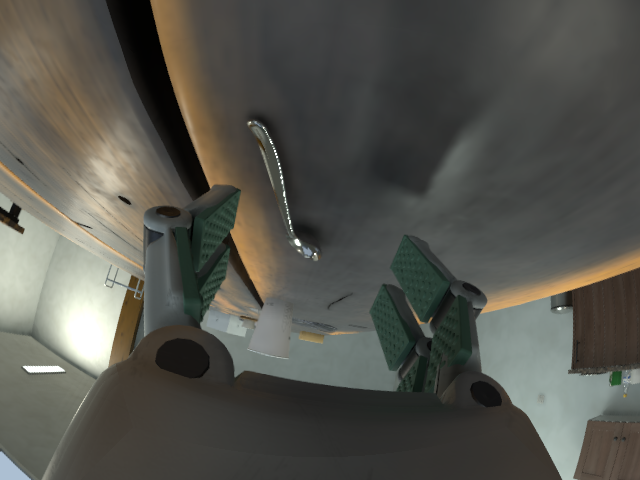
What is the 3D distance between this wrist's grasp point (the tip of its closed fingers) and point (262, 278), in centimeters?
27.5

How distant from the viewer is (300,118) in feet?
0.320

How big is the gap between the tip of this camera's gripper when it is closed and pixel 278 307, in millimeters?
443

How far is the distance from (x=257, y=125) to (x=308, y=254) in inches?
5.36

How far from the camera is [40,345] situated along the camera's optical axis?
4.121 m

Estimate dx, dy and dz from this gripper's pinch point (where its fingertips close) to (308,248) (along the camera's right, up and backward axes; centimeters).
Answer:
(-0.5, 0.6, -8.9)

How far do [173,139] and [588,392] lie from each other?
9.685 feet

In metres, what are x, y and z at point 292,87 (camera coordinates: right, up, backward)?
(-0.009, 0.052, -0.084)

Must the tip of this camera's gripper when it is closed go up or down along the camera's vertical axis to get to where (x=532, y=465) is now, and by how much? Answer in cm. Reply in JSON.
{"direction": "down", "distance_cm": 2.4}

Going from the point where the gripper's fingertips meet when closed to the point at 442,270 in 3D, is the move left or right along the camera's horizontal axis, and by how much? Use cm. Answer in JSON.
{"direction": "right", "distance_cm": 5.3}

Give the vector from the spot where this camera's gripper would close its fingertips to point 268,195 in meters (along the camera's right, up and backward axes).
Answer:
(-0.026, 0.039, -0.030)

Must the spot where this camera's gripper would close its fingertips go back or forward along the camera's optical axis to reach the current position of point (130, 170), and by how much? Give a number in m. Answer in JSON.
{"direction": "forward", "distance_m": 0.029}

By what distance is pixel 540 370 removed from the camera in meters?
1.951

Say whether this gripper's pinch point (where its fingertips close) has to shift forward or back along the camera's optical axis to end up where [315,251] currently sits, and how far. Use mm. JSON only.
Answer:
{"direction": "forward", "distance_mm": 86}

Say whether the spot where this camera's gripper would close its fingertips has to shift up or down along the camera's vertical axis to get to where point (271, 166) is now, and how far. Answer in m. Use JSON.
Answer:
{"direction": "up", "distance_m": 0.047}

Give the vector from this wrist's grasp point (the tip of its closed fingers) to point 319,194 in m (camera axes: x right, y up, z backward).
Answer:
(0.004, 0.038, -0.019)

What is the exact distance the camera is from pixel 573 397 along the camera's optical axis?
4.646 feet

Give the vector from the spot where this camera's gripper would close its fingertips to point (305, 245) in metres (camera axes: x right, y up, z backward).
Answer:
(-0.007, 0.009, -0.087)

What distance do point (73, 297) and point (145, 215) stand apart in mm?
7912

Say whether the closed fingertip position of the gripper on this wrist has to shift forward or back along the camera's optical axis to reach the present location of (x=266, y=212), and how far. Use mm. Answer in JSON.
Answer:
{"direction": "forward", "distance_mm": 53}
